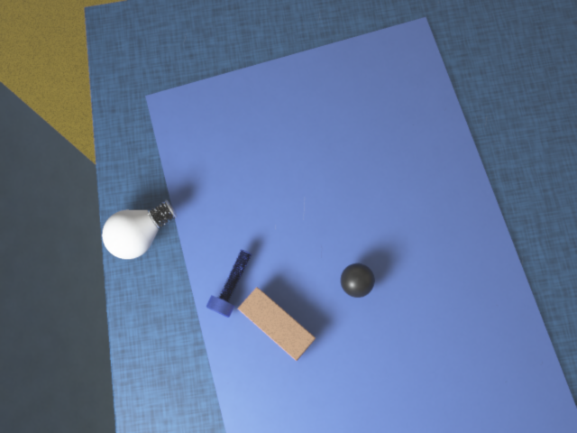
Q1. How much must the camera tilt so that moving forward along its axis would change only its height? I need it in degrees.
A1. 14°

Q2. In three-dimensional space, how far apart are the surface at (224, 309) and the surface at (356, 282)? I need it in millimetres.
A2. 153 mm

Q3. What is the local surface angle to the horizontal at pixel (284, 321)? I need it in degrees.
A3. 0°

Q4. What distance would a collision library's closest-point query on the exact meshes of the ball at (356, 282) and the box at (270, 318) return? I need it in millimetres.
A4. 62 mm

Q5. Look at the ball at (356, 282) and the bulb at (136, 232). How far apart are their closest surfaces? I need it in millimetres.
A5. 206 mm

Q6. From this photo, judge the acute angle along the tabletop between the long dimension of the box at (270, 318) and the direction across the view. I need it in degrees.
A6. 41°

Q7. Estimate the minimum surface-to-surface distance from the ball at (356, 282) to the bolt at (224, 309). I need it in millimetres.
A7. 108 mm

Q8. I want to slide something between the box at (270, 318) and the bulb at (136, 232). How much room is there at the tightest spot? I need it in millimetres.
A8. 127 mm

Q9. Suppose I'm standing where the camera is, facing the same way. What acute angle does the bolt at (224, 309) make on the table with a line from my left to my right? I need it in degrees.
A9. 65°

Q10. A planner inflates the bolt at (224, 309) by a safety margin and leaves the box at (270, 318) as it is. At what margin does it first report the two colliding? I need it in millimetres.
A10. 7 mm

